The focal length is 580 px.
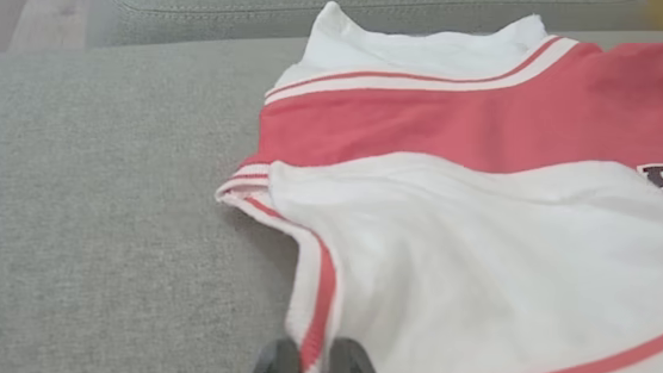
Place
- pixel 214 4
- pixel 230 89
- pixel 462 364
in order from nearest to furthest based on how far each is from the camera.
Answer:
pixel 462 364 < pixel 230 89 < pixel 214 4

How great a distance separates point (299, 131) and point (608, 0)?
49.1 cm

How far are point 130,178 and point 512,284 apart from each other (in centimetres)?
14.9

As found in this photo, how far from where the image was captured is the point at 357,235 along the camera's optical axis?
166 mm

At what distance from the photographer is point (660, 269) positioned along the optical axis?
17.4 centimetres

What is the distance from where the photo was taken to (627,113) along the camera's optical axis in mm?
263

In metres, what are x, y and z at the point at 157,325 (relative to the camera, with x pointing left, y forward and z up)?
(0.052, 0.169, -0.041)

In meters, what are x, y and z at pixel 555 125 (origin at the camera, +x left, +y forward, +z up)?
(-0.092, 0.252, 0.024)

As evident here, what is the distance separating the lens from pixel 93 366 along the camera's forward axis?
156 millimetres

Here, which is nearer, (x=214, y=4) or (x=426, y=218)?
(x=426, y=218)

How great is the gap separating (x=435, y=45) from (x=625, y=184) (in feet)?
0.457

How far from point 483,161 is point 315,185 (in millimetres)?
69

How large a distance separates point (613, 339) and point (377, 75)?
0.537 feet

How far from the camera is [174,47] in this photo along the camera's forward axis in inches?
14.46

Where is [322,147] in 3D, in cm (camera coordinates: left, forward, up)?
(0.4, 23.0, 1.4)

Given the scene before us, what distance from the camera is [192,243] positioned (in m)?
0.199

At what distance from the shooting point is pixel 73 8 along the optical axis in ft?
4.671

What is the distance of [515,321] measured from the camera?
15.5cm

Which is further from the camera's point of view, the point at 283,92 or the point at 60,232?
the point at 283,92

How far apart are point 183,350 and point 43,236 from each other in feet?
0.247

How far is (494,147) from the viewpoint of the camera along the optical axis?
0.774ft

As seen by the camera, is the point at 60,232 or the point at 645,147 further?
the point at 645,147

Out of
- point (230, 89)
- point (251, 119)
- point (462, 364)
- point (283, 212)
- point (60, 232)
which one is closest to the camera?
point (462, 364)
